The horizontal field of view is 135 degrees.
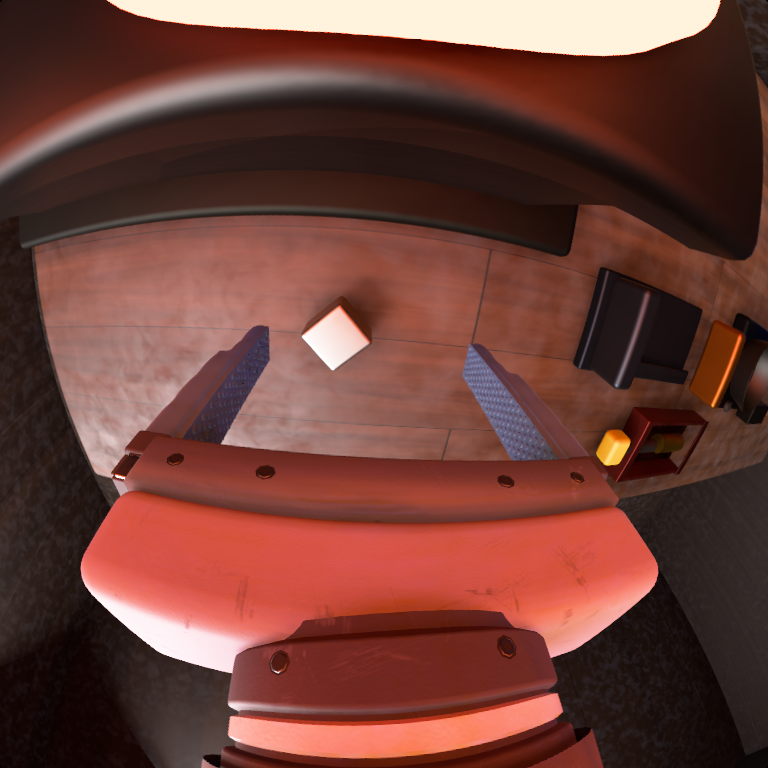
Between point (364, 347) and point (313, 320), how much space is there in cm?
5.6

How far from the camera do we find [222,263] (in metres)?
0.290

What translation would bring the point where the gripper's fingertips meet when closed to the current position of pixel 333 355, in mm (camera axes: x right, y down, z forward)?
(-38, -6, 97)

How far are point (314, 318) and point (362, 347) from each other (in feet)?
0.186

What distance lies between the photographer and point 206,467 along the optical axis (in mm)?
67

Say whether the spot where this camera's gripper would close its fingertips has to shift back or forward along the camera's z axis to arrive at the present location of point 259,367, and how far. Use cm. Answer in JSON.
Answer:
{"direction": "back", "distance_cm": 2.6}

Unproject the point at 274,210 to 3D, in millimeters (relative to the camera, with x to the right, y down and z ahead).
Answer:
(-93, -147, 239)

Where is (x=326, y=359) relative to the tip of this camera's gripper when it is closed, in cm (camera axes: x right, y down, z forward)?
(-4.5, -0.2, 9.8)

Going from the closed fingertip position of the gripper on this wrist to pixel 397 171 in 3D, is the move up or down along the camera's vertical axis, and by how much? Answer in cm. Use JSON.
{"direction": "up", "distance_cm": 13.6}

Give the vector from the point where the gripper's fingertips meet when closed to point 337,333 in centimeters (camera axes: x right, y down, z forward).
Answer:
(-3.3, -2.5, 8.7)

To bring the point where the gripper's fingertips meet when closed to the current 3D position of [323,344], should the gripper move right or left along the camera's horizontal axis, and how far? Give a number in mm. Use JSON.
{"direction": "left", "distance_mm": 47}

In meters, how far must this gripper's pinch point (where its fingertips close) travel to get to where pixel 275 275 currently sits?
0.162

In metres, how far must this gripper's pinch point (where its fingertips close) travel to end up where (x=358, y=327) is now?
0.093

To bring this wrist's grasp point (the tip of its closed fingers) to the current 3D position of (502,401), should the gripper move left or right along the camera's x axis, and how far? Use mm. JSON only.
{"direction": "right", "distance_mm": 68}

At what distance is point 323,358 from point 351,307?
0.057 meters

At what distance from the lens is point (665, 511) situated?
2.050m

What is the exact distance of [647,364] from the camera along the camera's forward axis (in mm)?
349

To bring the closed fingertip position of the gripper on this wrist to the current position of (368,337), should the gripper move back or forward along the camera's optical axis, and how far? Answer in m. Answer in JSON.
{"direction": "forward", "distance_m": 0.093}

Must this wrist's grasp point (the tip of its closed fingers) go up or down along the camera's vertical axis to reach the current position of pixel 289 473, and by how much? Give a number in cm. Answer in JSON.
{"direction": "down", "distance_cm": 4.2}

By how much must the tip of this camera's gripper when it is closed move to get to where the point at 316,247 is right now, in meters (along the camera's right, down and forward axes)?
(-0.056, -0.111, 0.085)
